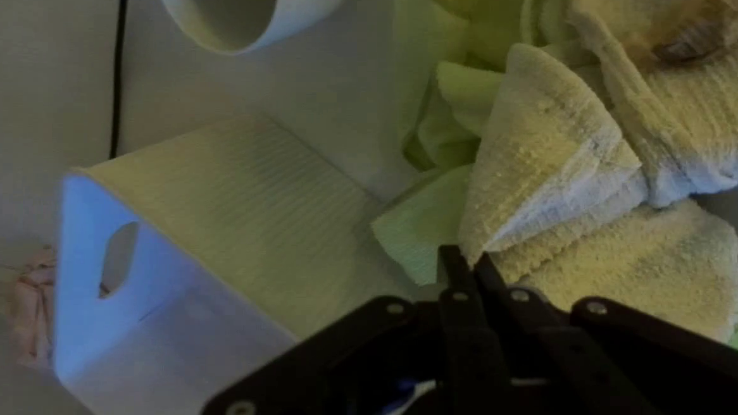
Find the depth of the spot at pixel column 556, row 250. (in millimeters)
Looks like 164 mm.

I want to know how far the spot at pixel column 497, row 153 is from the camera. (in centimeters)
16 cm or so.

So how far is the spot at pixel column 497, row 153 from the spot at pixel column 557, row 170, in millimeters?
I'd say 20 mm.

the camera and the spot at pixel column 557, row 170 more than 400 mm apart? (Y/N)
N.

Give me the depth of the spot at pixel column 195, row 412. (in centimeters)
Its depth is about 47 cm.

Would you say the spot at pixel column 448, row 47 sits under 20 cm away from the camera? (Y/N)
N.

